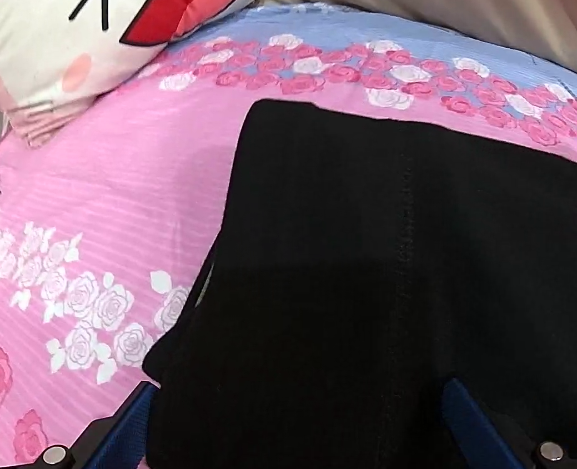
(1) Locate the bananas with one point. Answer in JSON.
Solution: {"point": null}
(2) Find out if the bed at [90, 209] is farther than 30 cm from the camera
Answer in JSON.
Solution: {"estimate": false}
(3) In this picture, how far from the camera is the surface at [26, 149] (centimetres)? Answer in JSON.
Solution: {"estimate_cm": 30}
